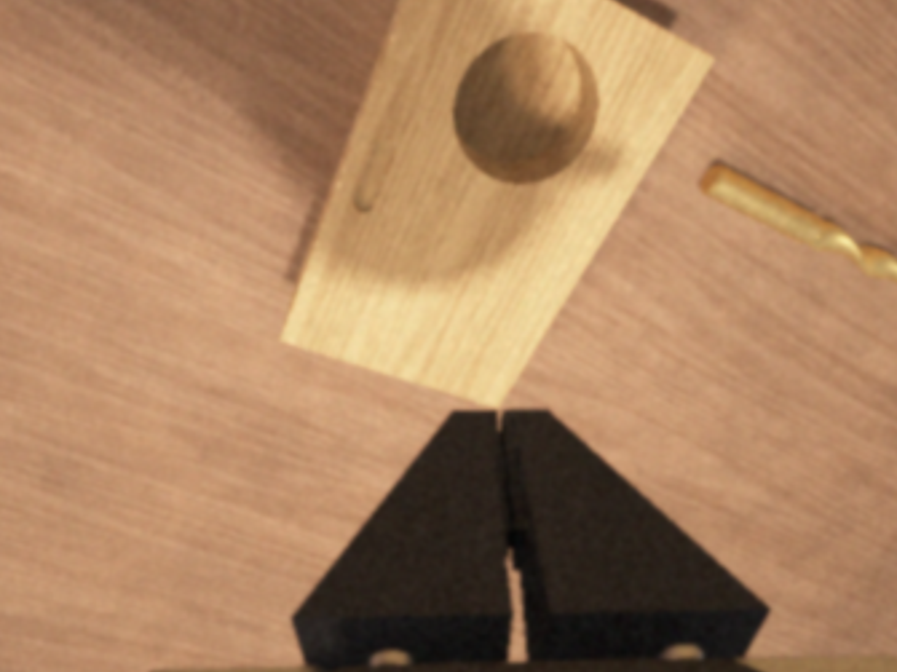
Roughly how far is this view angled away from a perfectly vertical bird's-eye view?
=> 33 deg
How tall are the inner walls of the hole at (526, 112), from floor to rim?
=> 0.024 m
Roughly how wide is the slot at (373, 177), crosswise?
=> 0.007 m
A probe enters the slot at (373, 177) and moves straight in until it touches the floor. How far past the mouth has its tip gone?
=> 0.003 m
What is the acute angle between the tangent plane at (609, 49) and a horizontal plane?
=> 0 deg
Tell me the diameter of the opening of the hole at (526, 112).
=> 0.045 m
